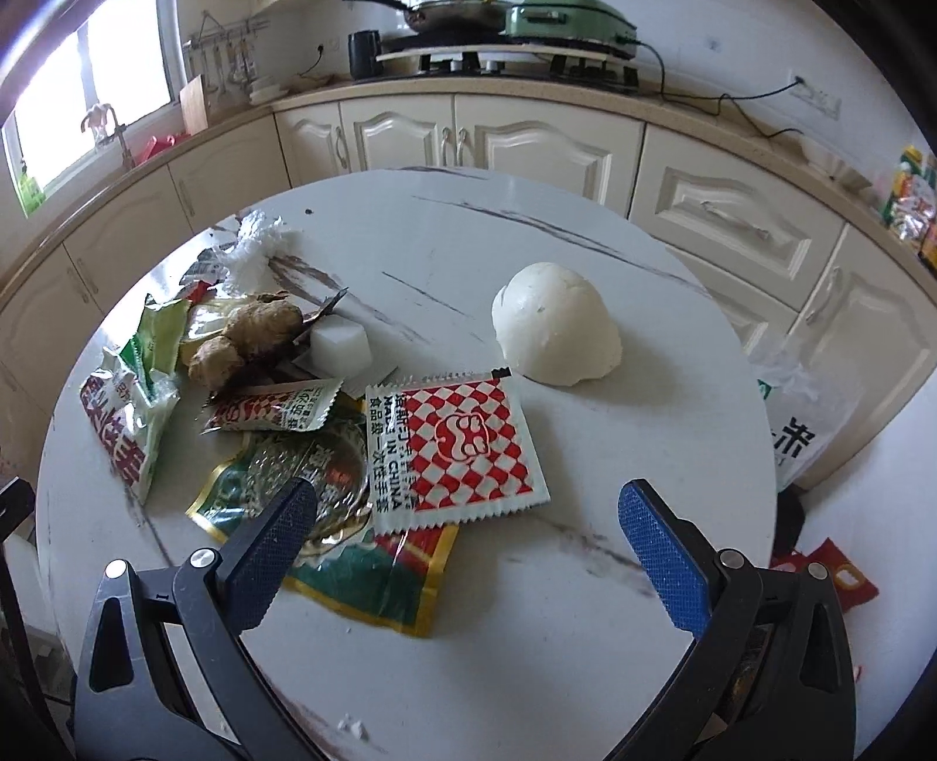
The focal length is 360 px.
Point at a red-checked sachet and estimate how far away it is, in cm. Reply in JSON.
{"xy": [454, 444], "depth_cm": 13.4}
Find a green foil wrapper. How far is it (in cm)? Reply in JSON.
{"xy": [351, 555], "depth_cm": 11.3}
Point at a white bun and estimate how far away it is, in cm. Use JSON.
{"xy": [554, 333], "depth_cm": 15.3}
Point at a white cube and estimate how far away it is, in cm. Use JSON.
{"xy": [339, 346], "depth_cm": 15.3}
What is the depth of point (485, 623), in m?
0.10
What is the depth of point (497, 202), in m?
0.29
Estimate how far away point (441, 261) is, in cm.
23.3
